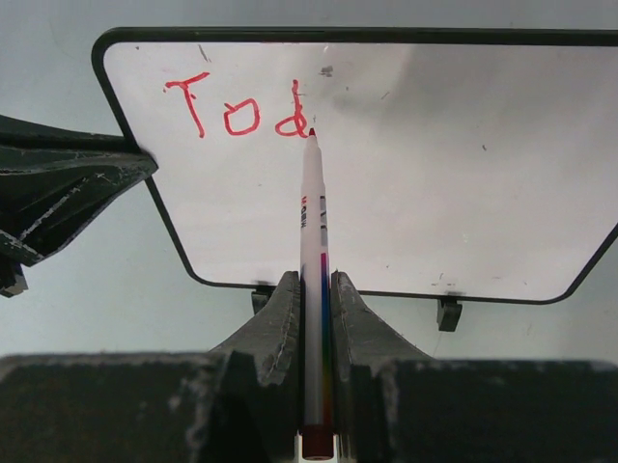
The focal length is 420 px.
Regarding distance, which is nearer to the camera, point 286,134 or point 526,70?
point 526,70

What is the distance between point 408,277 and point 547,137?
0.14 meters

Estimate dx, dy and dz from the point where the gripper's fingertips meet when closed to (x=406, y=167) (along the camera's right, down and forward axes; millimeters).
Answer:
(52, -54, 85)

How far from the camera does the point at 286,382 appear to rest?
77mm

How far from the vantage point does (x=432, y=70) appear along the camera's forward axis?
18.8 centimetres

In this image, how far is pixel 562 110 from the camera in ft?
0.64

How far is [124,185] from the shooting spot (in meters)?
0.25

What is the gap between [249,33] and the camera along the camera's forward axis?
18.7cm

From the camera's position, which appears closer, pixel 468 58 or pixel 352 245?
pixel 468 58

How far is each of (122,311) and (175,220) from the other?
0.462ft

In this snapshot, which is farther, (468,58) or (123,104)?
(123,104)

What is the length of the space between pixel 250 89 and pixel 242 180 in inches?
2.56

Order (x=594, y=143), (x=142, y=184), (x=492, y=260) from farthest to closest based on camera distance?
(x=142, y=184)
(x=492, y=260)
(x=594, y=143)

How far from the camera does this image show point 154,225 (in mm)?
378

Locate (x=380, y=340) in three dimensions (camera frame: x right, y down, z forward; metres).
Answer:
(0.015, 0.022, 0.084)

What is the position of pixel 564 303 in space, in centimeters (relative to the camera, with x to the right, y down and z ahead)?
(21.1, 6.0, 33.5)

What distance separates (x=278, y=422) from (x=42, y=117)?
435mm

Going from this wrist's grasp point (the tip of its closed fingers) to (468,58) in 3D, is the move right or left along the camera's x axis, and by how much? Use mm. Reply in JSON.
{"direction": "right", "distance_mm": 67}

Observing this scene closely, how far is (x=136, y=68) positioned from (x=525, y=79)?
186mm

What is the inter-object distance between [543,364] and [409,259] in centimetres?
26.9

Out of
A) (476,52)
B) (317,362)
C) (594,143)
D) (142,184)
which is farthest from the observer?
(142,184)

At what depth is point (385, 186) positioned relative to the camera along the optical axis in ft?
0.81

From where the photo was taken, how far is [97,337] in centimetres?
38.4

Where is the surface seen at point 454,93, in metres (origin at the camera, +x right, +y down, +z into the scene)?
(0.069, -0.066, 0.195)

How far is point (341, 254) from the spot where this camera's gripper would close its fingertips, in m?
0.15

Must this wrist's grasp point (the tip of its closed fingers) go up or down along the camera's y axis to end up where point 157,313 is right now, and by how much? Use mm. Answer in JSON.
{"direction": "down", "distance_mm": 57}

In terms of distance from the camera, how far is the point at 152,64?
205 mm
